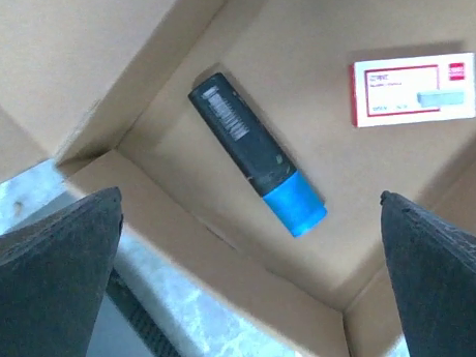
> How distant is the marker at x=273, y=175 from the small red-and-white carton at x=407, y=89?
Around 0.09 m
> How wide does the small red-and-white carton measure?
Around 0.04 m
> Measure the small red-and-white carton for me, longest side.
Around 0.07 m
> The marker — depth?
Around 0.26 m
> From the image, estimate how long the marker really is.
Around 0.10 m
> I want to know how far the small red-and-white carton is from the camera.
Around 0.25 m
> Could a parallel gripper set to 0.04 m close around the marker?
Yep
